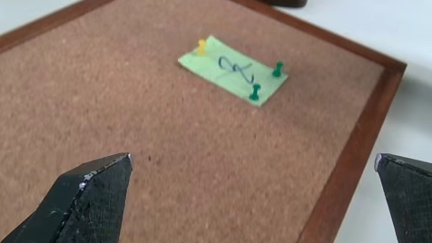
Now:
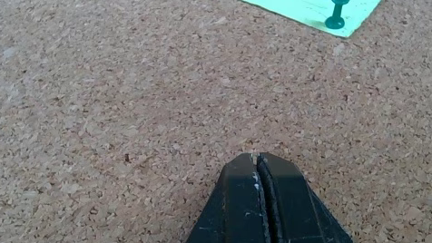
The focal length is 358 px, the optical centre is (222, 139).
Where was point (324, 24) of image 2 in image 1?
[248, 97]
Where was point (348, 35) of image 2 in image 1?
[259, 104]
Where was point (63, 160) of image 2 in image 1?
hidden
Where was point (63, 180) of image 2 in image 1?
hidden
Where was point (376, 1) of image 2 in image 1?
[276, 86]
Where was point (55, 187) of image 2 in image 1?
hidden
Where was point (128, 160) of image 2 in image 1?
[150, 159]
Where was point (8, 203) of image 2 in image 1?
hidden
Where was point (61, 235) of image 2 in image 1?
hidden
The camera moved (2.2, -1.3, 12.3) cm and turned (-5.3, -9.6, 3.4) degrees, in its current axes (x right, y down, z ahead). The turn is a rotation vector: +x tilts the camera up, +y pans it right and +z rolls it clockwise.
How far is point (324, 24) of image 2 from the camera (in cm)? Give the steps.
In image 1: (248, 97)
Lens distortion: small
Corrected for the turn = (248, 97) rotated by (5.3, 9.6, -3.4) degrees = (307, 58)
Parallax in y = 58 - 24 = 34 px
Pixels from centre = 58 - 139 = -81 px
Depth = (focal length × move down - pixels from centre × move ahead) / parallax = (358 × (-1.3) - (-81) × 12.3) / 34 = (-465.4 - (-996.3)) / 34 = 530.9 / 34 = 15.6 cm
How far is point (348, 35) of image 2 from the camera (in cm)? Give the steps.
In image 1: (259, 104)
Lens distortion: small
Corrected for the turn = (259, 104) rotated by (5.3, 9.6, -3.4) degrees = (319, 64)
Parallax in x = 319 - 348 = -29 px
Pixels from centre = 319 - 222 = 97 px
Depth = (focal length × move right - pixels from centre × move ahead) / parallax = (358 × 2.2 - 97 × 12.3) / (-29) = (787.6 - 1193.1) / (-29) = -405.5 / (-29) = 14.0 cm
